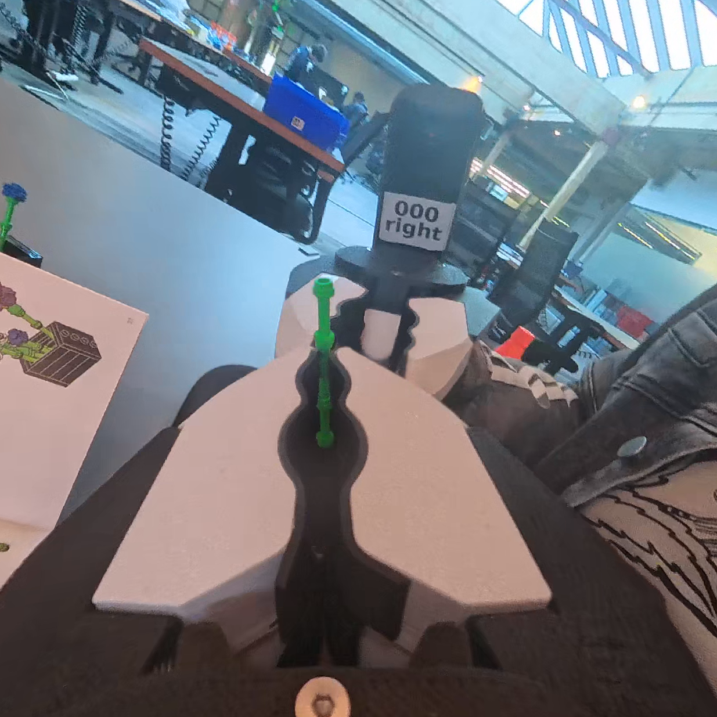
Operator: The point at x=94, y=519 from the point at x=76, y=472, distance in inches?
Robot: 4.9
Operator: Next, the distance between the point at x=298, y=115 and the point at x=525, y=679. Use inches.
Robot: 73.0
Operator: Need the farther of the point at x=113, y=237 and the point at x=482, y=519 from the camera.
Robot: point at x=113, y=237
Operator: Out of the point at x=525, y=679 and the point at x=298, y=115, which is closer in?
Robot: point at x=525, y=679
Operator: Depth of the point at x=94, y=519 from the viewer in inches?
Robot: 2.8
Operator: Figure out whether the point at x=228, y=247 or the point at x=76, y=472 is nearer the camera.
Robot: point at x=76, y=472
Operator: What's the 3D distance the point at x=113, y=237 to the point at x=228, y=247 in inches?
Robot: 6.2
